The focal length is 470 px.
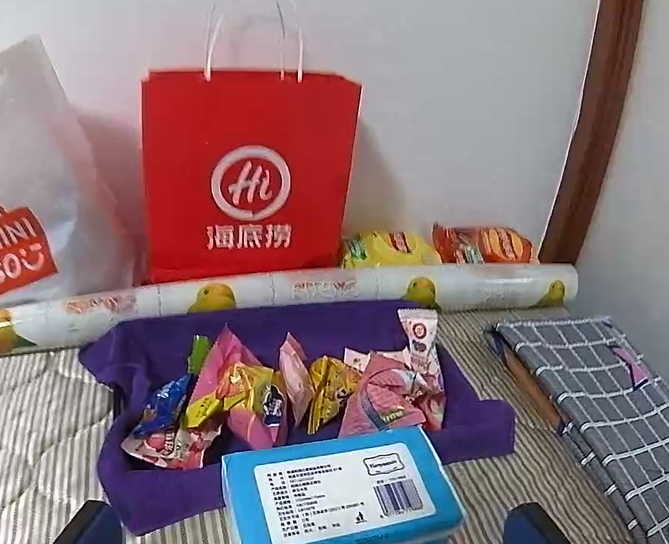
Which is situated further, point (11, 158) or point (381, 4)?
point (381, 4)

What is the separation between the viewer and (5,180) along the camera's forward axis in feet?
1.18

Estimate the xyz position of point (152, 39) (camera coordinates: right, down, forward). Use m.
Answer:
(-0.210, -0.295, 0.492)

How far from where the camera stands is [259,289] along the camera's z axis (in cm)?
50.0

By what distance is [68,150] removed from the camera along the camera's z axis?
40.0cm

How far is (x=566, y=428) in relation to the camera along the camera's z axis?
0.43 metres

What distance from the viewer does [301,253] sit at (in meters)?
0.56

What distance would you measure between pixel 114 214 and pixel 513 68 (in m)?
0.61

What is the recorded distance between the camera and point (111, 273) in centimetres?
48.3

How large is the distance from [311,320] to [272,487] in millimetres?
251

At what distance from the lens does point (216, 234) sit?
1.687ft

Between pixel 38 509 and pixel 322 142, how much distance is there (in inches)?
17.45

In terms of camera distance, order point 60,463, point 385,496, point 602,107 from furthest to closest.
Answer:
point 602,107 → point 60,463 → point 385,496

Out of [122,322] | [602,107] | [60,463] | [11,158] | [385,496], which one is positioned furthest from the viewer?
[602,107]

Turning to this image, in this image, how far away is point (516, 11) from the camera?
60.6 centimetres

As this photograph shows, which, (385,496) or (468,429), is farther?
(468,429)

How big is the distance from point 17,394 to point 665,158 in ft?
3.05

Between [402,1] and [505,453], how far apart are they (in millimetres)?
571

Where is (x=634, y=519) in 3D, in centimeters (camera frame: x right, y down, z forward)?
(28.6, 20.9, 32.4)

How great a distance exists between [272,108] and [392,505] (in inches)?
15.02

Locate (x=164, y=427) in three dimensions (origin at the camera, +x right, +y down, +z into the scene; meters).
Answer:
(-0.138, 0.122, 0.346)

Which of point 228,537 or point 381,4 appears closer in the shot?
point 228,537

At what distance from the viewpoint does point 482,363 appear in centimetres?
53.4
